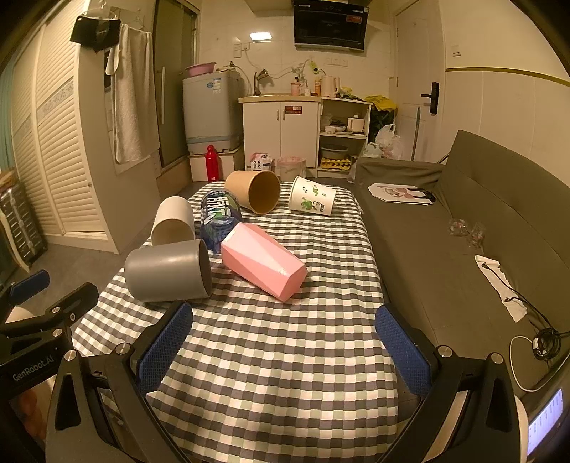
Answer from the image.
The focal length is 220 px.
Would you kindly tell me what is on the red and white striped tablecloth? The tablecloth is actually black and white checked; several cups lie on it.
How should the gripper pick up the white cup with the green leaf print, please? Grip its sides gently to avoid crushing it.
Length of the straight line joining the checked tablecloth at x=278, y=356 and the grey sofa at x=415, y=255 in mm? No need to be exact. 635
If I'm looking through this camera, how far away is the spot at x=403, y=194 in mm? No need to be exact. 1010
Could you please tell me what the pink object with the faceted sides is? A pink faceted cup
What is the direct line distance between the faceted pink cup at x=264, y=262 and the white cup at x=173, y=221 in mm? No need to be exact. 155
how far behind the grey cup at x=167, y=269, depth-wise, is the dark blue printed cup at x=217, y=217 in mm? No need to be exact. 80
